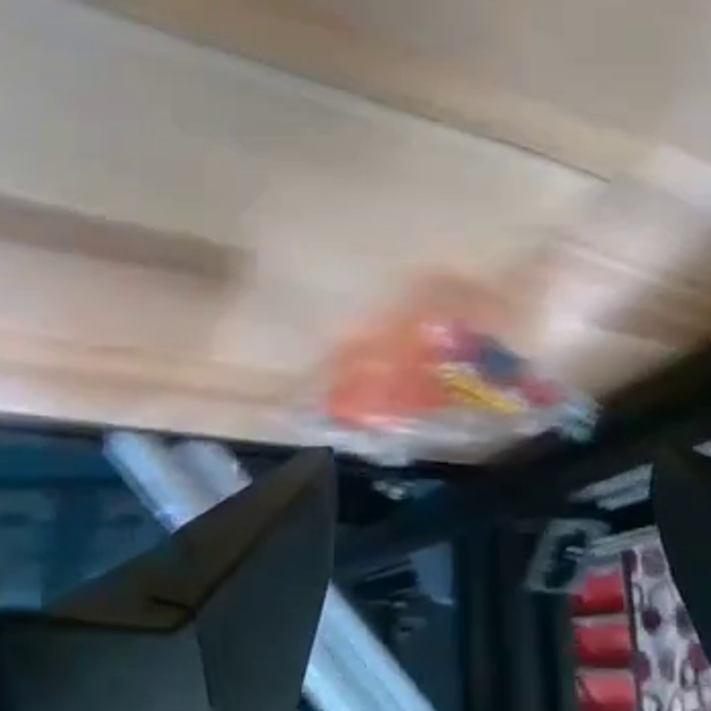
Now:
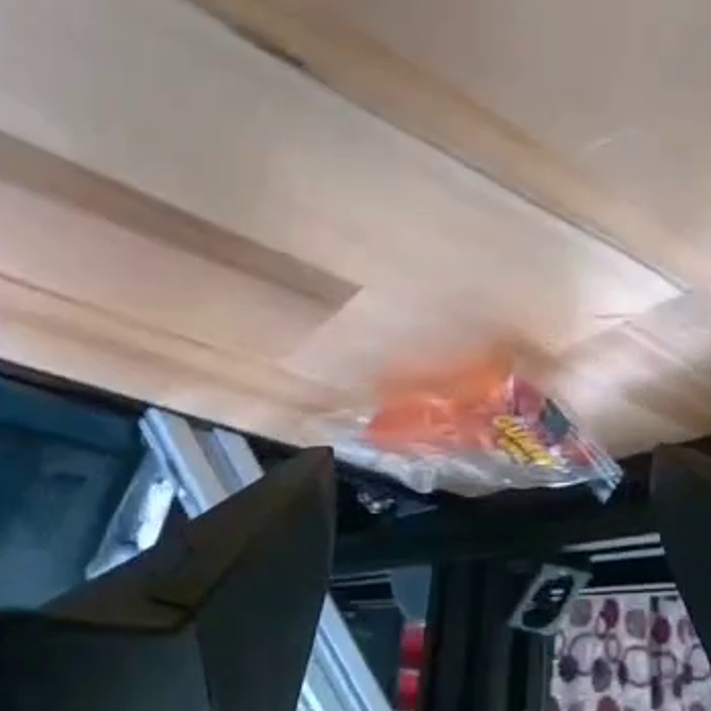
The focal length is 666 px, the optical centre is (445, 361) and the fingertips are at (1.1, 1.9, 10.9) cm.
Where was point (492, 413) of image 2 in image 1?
[434, 363]
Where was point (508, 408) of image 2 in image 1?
[449, 354]
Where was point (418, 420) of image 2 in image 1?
[366, 387]
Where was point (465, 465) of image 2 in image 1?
[427, 427]
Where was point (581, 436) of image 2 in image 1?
[539, 373]
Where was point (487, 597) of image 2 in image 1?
[503, 565]
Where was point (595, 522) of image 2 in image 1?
[591, 465]
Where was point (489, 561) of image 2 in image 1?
[500, 527]
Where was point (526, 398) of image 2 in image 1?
[465, 339]
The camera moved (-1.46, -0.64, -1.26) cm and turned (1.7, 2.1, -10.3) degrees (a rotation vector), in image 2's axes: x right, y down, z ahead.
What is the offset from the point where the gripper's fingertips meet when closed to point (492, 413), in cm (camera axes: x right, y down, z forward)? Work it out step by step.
Match in image 1: (434, 363)
Lens distortion: small
Without the rotation = (434, 363) rotated by (-1.7, -2.1, 10.3) degrees = (408, 378)
Disparity in x = 408 - 492 = -84 px
Pixels from centre = 408 - 445 = -37 px
Depth = (focal length × move right - pixels from centre × move ahead) / disparity = (666 × (-1.46) - (-37) × (-1.26)) / (-84) = (-972.36 - 46.62) / (-84) = -1018.98 / (-84) = 12.1 cm
Right of the camera = (x - centre x) × depth / focal length = (492 - 445) × 12.1 / 666 = 0.9 cm
Down from the camera = (y - centre y) × depth / focal length = (413 - 361) × 12.1 / 666 = 0.9 cm
Offset = (right, down, depth) - fingertips = (0.9, 0.9, 12.1) - (1.1, 1.9, 10.9) = (-0.2, -1.0, 1.2) cm
Between the fingers? maybe
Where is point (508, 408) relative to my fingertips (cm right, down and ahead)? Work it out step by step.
Match in image 1: (449, 354)
Lens distortion: small
Without the rotation = (449, 354) rotated by (-1.7, -2.1, 10.3) degrees = (424, 372)
Disparity in x = 424 - 508 = -84 px
Pixels from centre = 424 - 445 = -21 px
Depth = (focal length × move right - pixels from centre × move ahead) / disparity = (666 × (-1.46) - (-21) × (-1.26)) / (-84) = (-972.36 - 26.46) / (-84) = -998.82 / (-84) = 11.9 cm
Right of the camera = (x - centre x) × depth / focal length = (508 - 445) × 11.9 / 666 = 1.1 cm
Down from the camera = (y - centre y) × depth / focal length = (408 - 361) × 11.9 / 666 = 0.8 cm
Offset = (right, down, depth) - fingertips = (1.1, 0.8, 11.9) - (1.1, 1.9, 10.9) = (0.0, -1.1, 1.0) cm
Between the fingers? maybe
